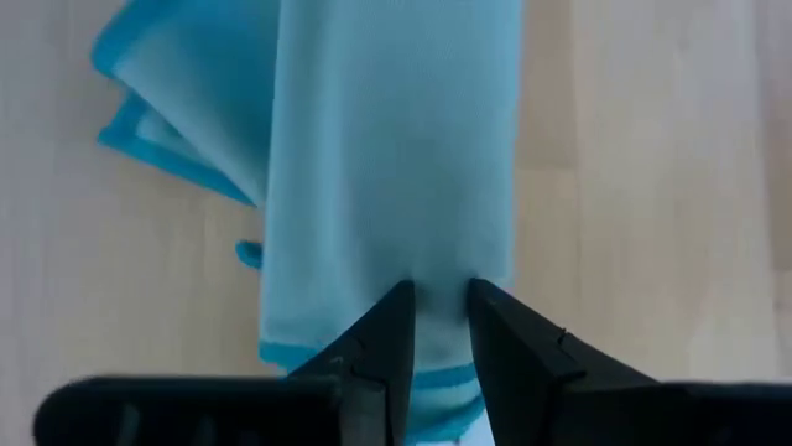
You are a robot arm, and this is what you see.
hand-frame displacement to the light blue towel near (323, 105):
Left 3.2 cm, up 4.9 cm, forward 2.3 cm
